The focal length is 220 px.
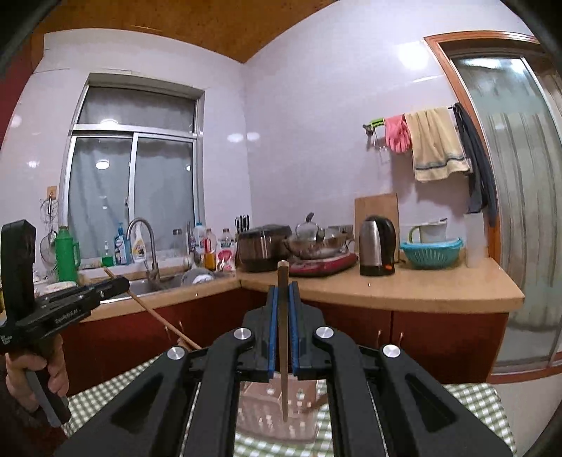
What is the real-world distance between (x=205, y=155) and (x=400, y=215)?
1431 millimetres

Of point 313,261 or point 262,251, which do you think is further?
point 262,251

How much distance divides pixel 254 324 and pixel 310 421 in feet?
1.07

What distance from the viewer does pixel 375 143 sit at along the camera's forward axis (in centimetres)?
104.8

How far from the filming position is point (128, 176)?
48.26 inches

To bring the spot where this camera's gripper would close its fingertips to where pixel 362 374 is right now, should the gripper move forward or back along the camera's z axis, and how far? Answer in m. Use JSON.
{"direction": "back", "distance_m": 0.076}

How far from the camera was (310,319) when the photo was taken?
0.288ft

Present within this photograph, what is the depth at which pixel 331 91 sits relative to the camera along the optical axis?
3.884ft

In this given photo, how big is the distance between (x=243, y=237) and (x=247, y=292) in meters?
0.30

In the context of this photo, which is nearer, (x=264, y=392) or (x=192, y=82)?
(x=264, y=392)

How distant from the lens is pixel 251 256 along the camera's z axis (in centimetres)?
113.0

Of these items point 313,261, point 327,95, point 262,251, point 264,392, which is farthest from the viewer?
point 327,95

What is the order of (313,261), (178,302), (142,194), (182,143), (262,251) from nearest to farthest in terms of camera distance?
(178,302), (313,261), (262,251), (142,194), (182,143)

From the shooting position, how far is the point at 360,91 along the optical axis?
1.05 meters

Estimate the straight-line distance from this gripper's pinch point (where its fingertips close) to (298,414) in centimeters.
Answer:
27.9

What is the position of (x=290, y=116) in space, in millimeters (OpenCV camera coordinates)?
(59, -911, 1447)

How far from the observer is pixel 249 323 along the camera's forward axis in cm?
8.8

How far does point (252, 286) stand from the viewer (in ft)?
3.17

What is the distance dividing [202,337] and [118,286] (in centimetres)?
80.4

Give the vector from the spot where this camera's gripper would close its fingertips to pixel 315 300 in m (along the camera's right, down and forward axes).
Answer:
(0.113, 0.180, 0.587)

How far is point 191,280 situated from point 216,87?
1711mm

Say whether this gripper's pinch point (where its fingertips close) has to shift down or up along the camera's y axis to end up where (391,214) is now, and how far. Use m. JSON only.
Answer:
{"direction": "up", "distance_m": 0.156}

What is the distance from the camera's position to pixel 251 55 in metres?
1.71

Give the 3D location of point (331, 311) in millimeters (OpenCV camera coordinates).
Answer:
(164, 250, 685)

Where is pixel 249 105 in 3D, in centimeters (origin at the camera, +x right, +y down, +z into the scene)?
(-31.0, -125.4, 176.5)

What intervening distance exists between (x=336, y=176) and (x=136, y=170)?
143.1cm
